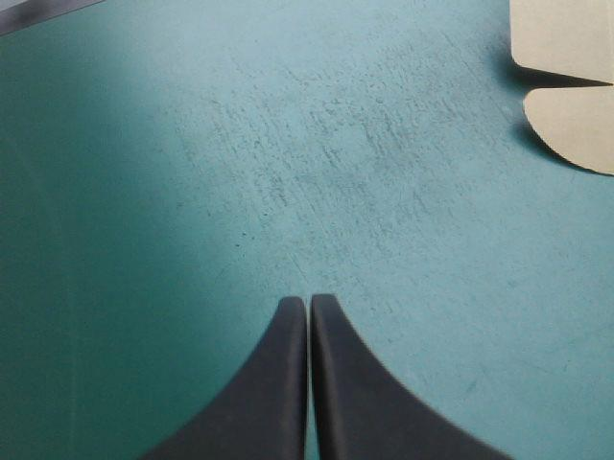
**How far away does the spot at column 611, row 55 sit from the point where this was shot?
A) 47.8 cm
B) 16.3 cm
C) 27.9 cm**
A)

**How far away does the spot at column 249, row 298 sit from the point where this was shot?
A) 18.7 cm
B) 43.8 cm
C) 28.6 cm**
B)

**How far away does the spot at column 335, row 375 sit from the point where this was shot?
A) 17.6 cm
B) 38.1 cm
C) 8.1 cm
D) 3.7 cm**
C)

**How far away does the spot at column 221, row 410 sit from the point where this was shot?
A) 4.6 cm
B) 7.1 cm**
B)

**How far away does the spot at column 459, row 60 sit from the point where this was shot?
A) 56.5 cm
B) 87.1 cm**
A)

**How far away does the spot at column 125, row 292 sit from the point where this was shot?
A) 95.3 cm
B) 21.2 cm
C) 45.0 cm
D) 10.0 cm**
C)

